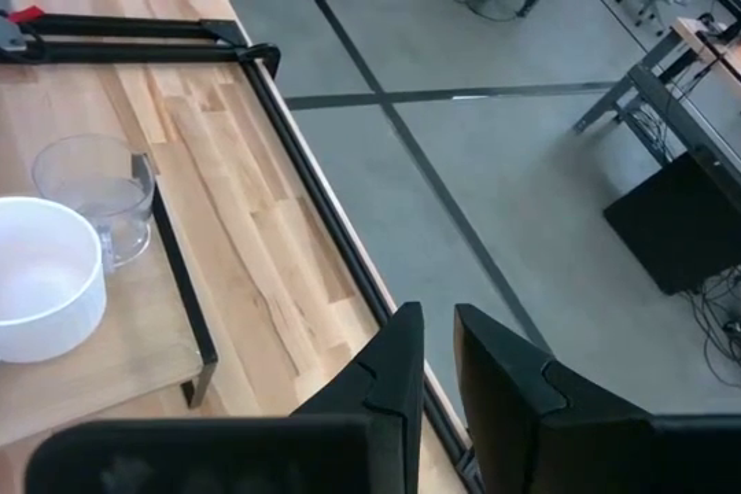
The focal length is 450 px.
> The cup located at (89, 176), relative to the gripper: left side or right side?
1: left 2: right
1
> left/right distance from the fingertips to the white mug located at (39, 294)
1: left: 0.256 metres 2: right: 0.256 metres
1
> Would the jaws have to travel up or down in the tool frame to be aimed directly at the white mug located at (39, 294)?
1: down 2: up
1
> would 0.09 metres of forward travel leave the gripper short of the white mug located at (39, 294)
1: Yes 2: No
1
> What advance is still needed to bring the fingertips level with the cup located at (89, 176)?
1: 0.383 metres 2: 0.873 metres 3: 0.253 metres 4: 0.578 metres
3
